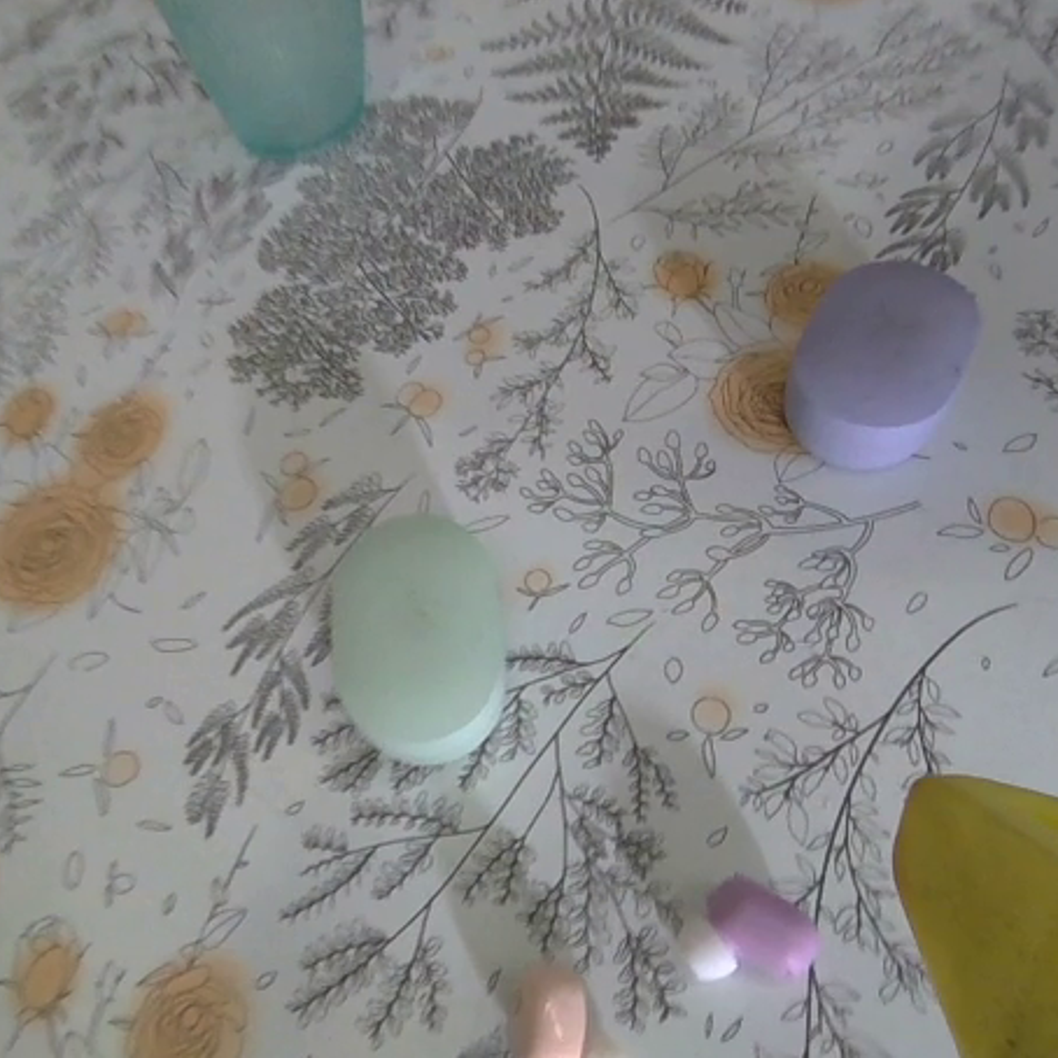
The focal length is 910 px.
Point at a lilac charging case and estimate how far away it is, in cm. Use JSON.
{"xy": [889, 341], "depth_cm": 23.1}
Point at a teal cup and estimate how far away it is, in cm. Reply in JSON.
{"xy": [262, 15], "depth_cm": 29.7}
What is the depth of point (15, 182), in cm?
37.8
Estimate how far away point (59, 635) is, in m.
0.258
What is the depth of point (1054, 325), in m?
0.257
